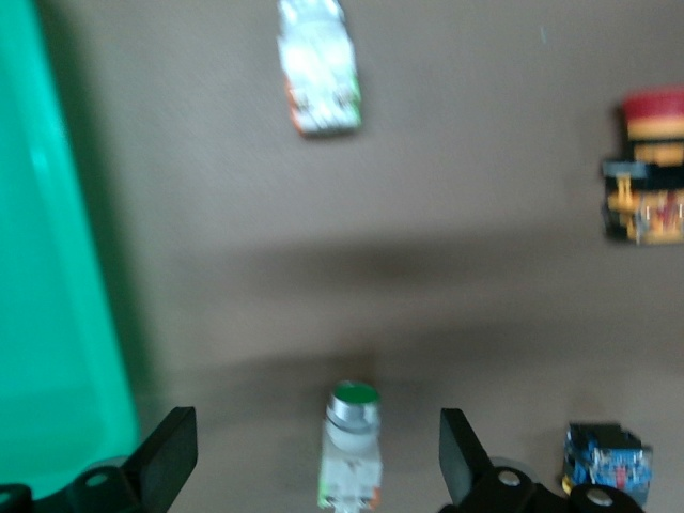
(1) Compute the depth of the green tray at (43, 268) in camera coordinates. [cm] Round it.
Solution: 22
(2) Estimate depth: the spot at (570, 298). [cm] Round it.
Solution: 24
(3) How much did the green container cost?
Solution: I can't tell what it cost from a photo.
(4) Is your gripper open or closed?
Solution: It's open, with a wide gap between its two fingers.
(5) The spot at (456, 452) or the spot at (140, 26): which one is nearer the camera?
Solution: spot at (456, 452)
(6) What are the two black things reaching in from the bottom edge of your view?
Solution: They are the fingers of my gripper.
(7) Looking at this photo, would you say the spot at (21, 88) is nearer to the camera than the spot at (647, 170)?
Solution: Yes.
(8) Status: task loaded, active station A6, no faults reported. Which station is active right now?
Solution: Station A6.
